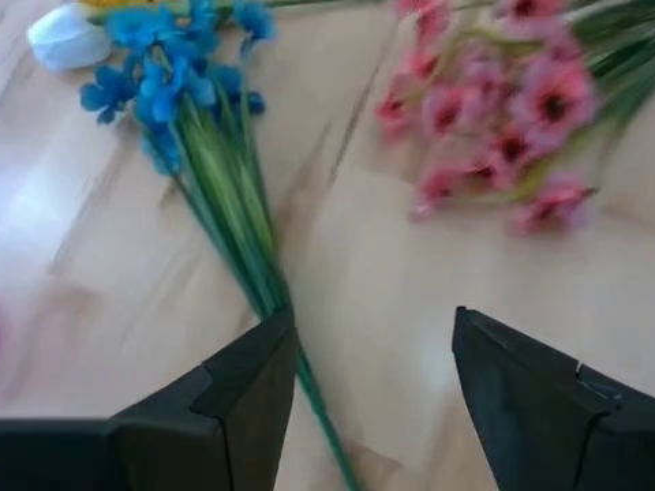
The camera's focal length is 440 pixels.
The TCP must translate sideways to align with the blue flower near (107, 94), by 14.0 cm to the left.
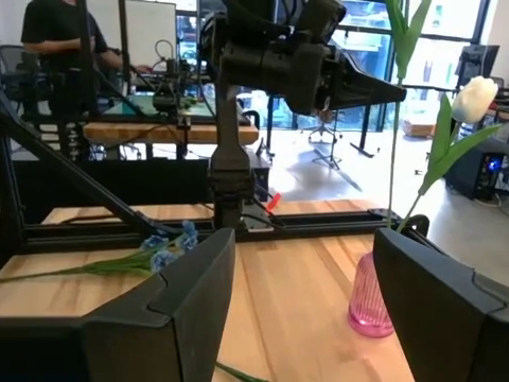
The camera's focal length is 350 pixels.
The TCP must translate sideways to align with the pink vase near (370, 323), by 10.7 cm to the right.
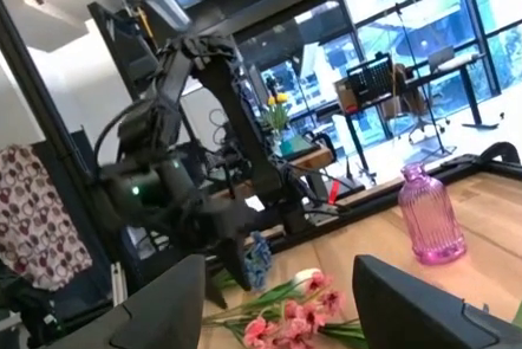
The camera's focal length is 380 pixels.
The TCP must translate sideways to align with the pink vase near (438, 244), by 22.5 cm to the right.
